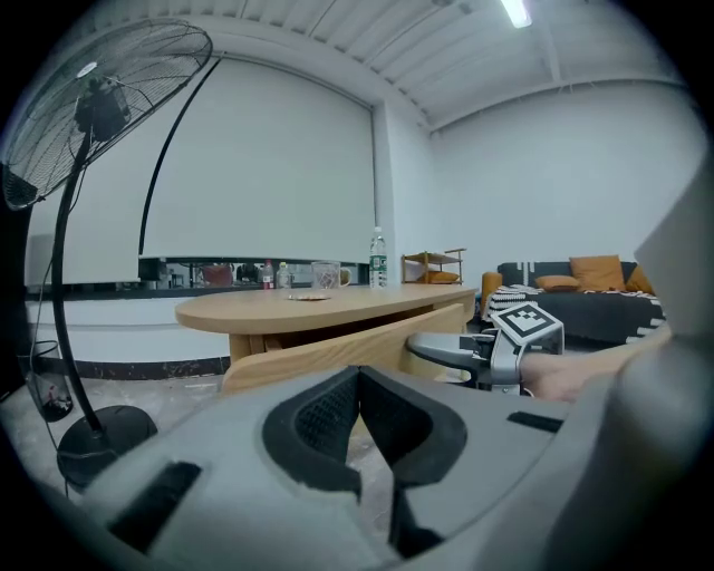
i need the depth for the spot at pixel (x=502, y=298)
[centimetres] 107.5 cm.
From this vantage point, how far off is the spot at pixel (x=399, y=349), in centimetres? 19.8 cm.
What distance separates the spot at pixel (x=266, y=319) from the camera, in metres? 0.148 m.
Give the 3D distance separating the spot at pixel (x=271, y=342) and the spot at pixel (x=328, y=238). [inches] 47.7 in.
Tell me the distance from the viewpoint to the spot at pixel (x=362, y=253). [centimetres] 151.5 cm.
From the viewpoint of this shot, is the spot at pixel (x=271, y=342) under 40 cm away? Yes.
